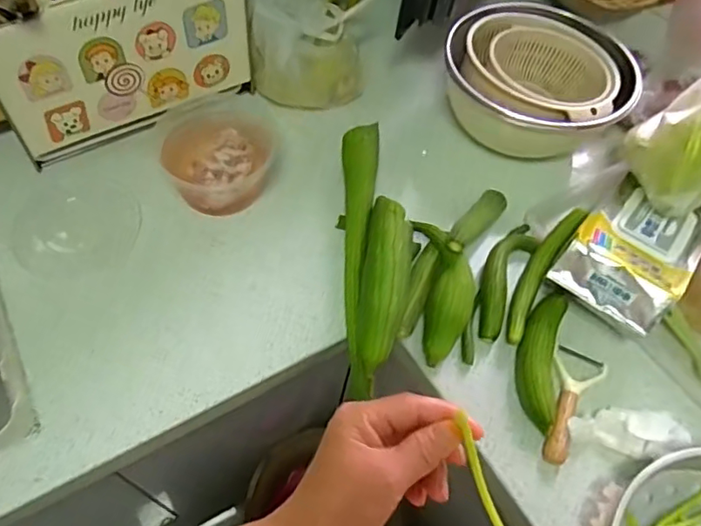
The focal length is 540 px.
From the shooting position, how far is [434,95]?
0.878 m

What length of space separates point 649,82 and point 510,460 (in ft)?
1.932

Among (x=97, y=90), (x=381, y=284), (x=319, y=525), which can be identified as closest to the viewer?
(x=319, y=525)

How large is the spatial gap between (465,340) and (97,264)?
0.477 m

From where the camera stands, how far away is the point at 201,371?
616mm

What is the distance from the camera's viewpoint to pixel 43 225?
69.4 centimetres

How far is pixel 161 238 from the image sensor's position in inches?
27.87

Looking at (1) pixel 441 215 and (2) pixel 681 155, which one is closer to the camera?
(2) pixel 681 155

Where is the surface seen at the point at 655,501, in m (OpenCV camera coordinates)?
(0.299, 0.237, 0.606)

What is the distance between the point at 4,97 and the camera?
0.615m

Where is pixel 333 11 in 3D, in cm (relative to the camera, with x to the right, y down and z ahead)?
(-2.8, -39.8, 84.0)

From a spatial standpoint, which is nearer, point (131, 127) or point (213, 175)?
point (213, 175)

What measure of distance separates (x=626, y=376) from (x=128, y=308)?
0.593 meters

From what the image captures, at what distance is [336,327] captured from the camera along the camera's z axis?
2.174 feet

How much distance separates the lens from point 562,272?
0.647 m

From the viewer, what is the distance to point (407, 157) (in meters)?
0.812

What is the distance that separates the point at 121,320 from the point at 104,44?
13.75 inches

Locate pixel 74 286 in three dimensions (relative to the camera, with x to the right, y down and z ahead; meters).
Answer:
(-0.360, 0.032, 0.661)

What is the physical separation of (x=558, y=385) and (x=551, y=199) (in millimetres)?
273

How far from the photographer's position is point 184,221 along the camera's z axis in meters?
0.722

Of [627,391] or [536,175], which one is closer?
[627,391]

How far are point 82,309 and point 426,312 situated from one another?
0.426m

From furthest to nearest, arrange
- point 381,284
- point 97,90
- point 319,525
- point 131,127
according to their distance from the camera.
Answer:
point 131,127, point 97,90, point 381,284, point 319,525
